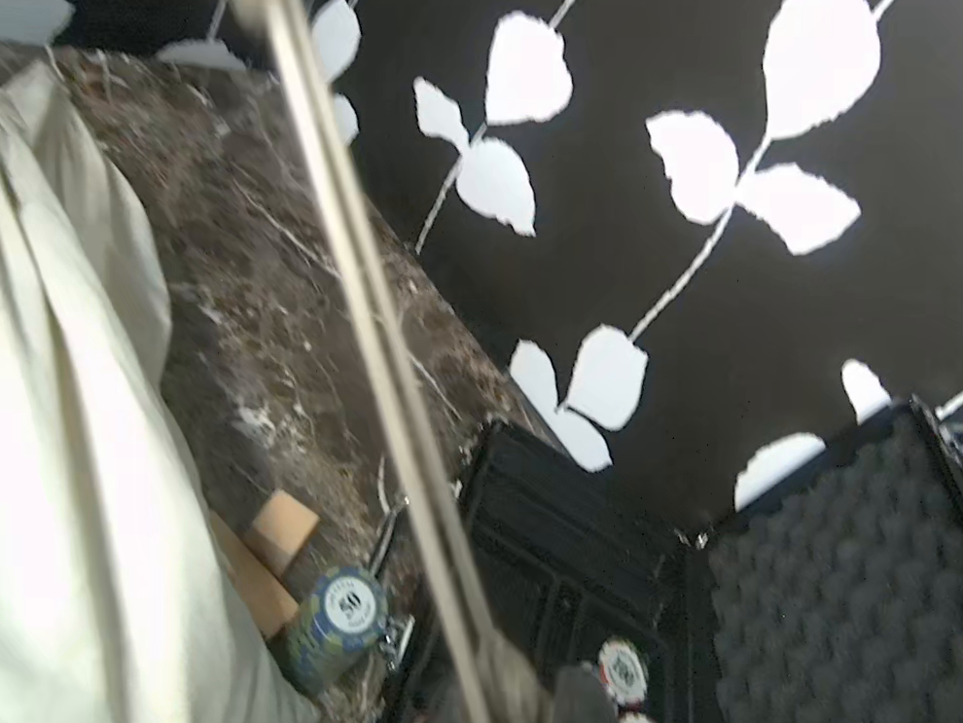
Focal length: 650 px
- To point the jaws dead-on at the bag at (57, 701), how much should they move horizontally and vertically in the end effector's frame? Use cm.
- left by 15.3 cm; down by 11.3 cm
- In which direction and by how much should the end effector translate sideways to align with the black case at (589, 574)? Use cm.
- right by 5.6 cm
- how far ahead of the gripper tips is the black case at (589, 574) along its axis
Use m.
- 0.306 m
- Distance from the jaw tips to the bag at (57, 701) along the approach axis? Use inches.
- 3.1 in
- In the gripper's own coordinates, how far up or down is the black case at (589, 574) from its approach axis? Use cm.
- down by 29.3 cm
